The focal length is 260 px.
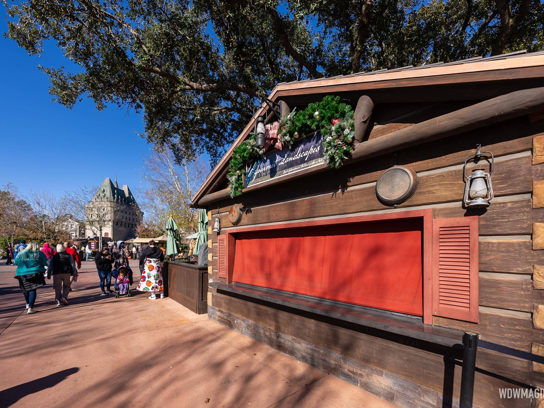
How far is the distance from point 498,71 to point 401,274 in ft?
7.29

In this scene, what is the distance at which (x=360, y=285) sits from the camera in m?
3.55

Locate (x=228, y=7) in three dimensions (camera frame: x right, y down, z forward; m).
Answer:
(-1.27, -5.76, 7.69)

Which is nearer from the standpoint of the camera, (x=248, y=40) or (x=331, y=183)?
(x=331, y=183)

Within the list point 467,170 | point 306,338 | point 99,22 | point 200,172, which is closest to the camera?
point 467,170

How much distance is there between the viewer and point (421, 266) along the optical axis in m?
2.99

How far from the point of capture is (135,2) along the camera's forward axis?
831 centimetres

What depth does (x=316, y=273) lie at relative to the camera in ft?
13.7

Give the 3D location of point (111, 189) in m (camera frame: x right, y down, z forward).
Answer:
(-42.70, -3.76, 69.52)

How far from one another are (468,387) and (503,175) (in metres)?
1.89

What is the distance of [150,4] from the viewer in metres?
8.52

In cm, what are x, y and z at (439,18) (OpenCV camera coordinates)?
(571, -632, 897)

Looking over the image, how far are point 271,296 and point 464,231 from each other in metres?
2.97

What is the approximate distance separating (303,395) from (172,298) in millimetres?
6625

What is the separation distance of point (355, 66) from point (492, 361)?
31.5ft

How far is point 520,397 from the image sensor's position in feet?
7.23

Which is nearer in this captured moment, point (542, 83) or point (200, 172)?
point (542, 83)

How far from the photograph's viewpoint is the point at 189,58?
8.87 m

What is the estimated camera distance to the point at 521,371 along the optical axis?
7.26 ft

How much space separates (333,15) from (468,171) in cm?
836

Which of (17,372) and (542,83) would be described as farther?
(17,372)

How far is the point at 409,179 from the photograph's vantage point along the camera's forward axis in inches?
118

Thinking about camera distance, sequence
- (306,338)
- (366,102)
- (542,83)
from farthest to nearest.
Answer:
1. (306,338)
2. (366,102)
3. (542,83)
